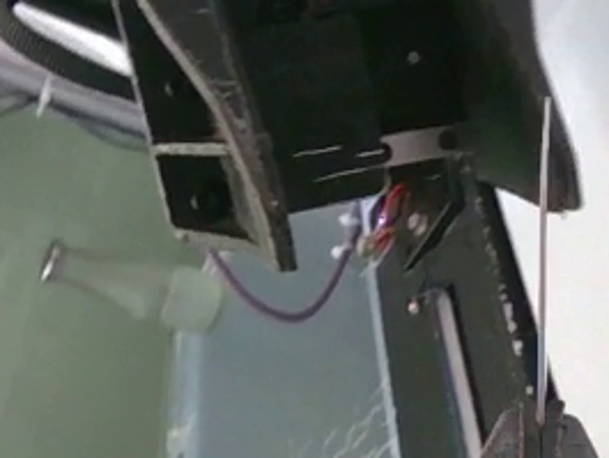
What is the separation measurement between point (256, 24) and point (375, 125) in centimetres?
4.1

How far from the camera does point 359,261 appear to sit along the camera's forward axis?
0.737m

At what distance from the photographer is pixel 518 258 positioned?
0.540 m

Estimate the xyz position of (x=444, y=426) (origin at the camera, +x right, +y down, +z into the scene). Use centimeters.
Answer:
(7.7, 10.9, 54.3)

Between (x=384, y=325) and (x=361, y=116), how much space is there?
394 mm

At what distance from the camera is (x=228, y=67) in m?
0.231

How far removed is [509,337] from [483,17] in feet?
0.968

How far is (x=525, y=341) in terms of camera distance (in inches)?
19.76

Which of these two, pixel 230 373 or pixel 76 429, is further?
pixel 76 429

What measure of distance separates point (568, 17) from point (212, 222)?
0.372m

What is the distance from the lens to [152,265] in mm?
1073

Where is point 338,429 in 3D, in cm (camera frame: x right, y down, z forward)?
(2.4, 13.6, 68.1)

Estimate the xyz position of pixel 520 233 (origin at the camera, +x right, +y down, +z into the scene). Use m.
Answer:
(0.120, 0.002, 0.545)

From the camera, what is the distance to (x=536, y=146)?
22.6cm

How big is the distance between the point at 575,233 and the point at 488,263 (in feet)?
0.264

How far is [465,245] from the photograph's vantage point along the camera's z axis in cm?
60.0

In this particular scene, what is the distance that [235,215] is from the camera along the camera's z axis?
0.262 metres

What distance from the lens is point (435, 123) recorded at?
0.955 feet

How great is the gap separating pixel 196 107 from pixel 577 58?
338 millimetres
